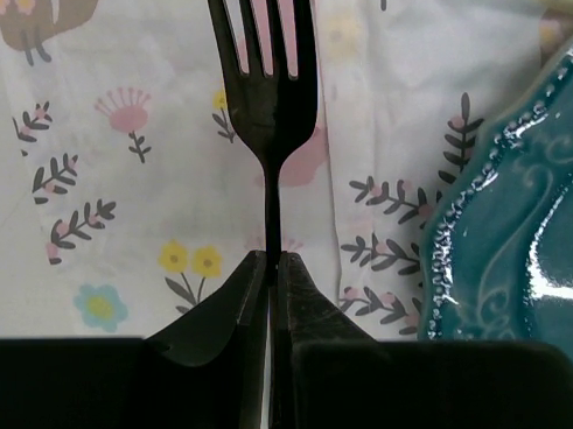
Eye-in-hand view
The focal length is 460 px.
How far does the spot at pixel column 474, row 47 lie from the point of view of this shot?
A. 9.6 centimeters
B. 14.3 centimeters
B.
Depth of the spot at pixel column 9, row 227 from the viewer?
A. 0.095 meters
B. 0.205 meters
B.
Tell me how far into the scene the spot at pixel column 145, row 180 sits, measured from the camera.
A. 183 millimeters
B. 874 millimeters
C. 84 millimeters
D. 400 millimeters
A.
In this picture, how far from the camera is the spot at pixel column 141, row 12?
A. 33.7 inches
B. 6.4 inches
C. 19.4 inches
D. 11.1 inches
B.
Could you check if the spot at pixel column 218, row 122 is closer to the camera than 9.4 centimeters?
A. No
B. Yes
A.
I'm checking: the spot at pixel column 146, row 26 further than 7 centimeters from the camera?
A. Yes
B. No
A.
